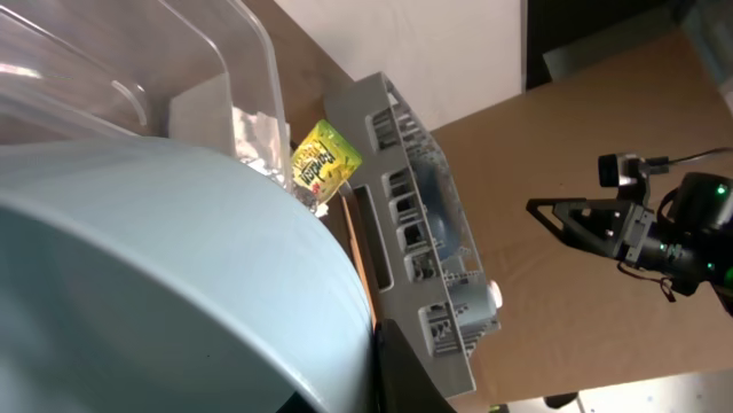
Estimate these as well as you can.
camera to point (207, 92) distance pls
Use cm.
roughly 24.6 centimeters
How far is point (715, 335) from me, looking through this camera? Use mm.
roughly 865 millimeters
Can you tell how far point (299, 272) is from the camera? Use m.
roughly 0.076 meters
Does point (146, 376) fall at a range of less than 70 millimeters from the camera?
no
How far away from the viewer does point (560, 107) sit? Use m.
roughly 1.048 meters
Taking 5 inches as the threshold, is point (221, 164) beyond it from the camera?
no
